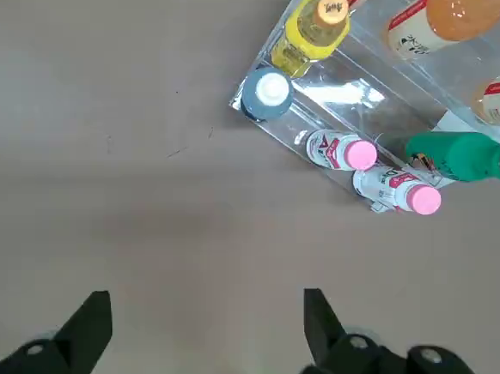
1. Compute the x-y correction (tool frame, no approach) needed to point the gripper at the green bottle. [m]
right 0.294 m, then up 0.048 m
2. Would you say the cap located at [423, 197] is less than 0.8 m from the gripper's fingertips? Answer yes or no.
yes
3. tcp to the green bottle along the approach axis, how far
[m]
roughly 0.266 m
